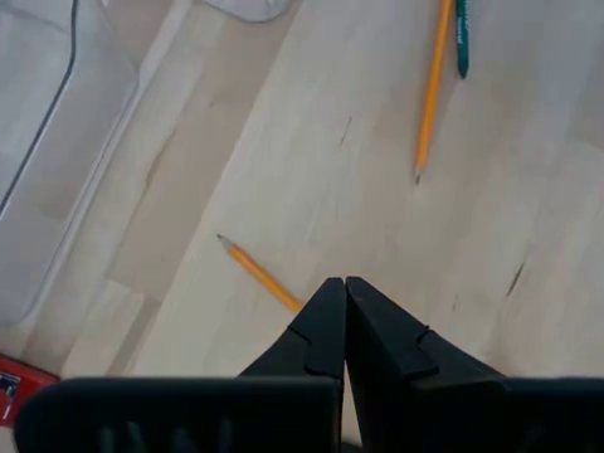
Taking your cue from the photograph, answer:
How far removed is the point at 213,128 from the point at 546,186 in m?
0.264

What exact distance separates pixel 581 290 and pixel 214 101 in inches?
12.54

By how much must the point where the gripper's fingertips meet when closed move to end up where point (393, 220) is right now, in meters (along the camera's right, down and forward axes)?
(0.058, -0.025, 0.202)

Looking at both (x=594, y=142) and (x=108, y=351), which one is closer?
(x=108, y=351)

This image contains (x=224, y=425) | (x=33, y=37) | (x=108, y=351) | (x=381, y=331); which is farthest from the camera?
(x=33, y=37)

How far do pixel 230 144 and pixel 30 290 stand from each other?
18.3 cm

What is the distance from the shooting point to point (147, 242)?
30.5 centimetres

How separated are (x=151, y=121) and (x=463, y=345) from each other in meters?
0.292

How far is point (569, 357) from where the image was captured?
0.986 ft

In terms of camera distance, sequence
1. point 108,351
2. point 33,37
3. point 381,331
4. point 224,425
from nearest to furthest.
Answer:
point 224,425 → point 381,331 → point 108,351 → point 33,37

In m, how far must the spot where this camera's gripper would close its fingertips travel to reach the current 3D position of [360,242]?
0.202

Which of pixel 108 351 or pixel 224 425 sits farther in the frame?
pixel 108 351

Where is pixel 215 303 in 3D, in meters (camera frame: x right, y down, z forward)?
(-0.064, 0.057, 0.300)

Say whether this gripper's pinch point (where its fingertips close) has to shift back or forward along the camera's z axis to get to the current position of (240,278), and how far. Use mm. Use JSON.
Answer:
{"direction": "forward", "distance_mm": 194}

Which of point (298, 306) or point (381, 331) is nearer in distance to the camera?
point (381, 331)

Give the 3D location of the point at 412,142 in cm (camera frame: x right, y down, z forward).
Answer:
(8.6, -6.5, 31.9)

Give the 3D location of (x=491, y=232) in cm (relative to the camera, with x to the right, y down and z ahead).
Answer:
(14.6, 0.4, 31.1)

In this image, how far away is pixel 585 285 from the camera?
0.308m

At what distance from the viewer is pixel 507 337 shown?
0.302m

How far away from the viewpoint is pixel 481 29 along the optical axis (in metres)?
0.331

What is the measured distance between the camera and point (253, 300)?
30.1cm

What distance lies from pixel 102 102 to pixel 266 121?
128 millimetres

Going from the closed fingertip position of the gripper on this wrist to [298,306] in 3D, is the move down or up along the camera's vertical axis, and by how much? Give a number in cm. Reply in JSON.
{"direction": "down", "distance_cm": 3.9}

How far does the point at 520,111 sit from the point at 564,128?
38mm

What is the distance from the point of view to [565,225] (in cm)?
31.3

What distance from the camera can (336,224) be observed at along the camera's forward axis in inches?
12.19

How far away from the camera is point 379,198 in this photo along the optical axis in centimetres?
31.3
